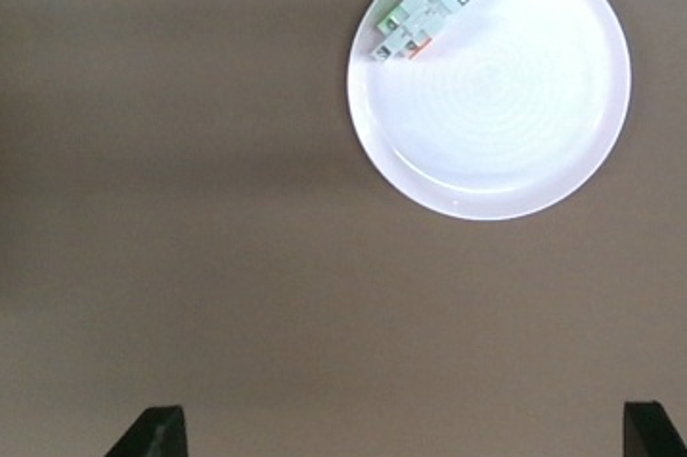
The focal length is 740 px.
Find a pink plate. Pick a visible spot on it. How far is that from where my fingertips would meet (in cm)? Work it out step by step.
Where the fingertips would meet: at (405, 417), depth: about 16.4 cm
Pink plate: at (500, 98), depth: about 49.7 cm
Forward = object depth - fingertip depth = 49.7 - 16.4 = 33.3 cm
Right of the fingertips: about 4.2 cm
Down from the fingertips: about -9.3 cm
Total distance = sqrt(forward^2 + right^2 + down^2) = sqrt(33.3^2 + 4.2^2 + (-9.3)^2) = 34.8 cm
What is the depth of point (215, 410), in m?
0.557
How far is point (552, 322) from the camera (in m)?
0.544
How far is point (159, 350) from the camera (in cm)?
54.3
